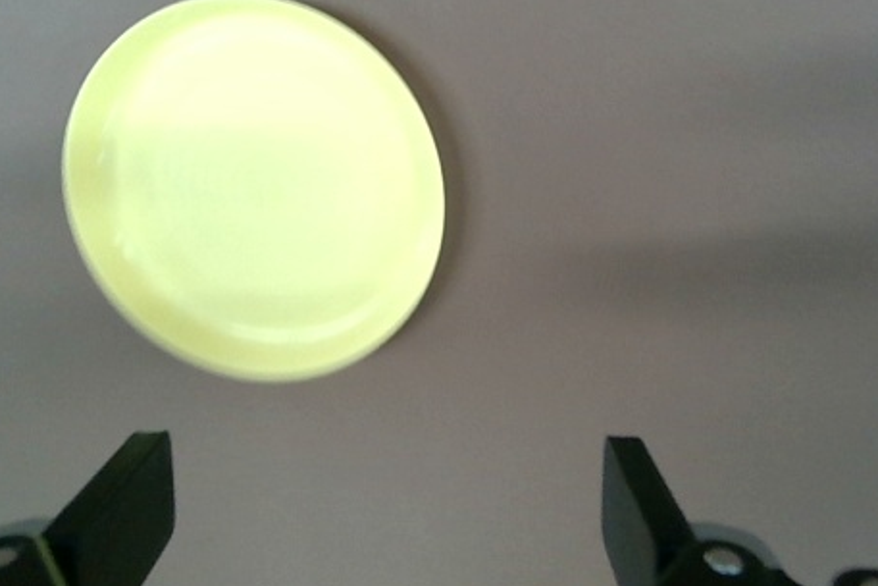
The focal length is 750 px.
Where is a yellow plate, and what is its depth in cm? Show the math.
Location: (255, 195)
Opposite edges: (64, 186), (441, 186)
Size in pixels = 441 − 64 = 377 px
True size ≈ 18.5 cm
Depth = focal length × true size ÷ size in pixels = 750 × 18.5 ÷ 377 = 36.8 cm
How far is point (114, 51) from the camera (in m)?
0.339
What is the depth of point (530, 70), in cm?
32.9
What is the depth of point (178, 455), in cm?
40.9
